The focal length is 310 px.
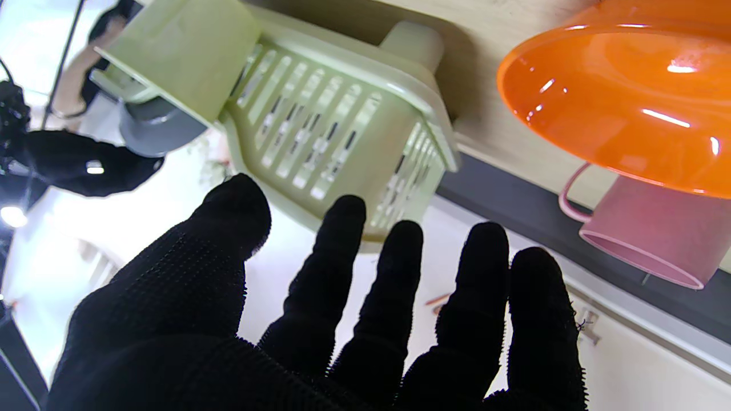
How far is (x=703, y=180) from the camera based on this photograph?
0.578 ft

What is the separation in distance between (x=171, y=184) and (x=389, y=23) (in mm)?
879

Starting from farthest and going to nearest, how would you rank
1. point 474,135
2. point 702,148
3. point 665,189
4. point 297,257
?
point 297,257 → point 474,135 → point 665,189 → point 702,148

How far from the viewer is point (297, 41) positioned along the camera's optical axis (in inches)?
10.92

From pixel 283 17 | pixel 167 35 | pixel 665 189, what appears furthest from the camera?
pixel 283 17

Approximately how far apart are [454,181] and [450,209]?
5.8 centimetres

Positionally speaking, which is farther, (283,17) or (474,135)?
(474,135)

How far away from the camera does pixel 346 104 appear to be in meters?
0.26

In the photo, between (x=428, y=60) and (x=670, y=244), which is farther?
(x=428, y=60)

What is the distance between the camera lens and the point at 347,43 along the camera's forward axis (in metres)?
0.27

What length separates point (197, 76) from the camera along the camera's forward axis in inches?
10.34

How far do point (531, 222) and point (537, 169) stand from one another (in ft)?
0.46

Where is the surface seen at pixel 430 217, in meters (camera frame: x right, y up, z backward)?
(0.156, -0.012, -0.655)

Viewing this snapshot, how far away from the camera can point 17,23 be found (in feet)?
6.45

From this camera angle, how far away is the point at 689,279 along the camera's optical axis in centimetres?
21.8

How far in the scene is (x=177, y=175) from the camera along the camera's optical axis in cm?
93.0

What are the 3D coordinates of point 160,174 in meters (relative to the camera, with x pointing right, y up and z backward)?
(-0.589, 0.113, -0.940)

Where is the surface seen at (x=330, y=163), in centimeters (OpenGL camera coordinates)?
(-2.1, 4.0, -25.9)

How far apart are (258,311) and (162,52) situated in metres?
0.66

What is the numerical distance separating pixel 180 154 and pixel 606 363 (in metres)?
1.10

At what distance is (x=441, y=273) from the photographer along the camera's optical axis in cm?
62.7

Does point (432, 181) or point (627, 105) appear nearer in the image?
point (627, 105)

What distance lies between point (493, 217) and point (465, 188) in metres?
0.08
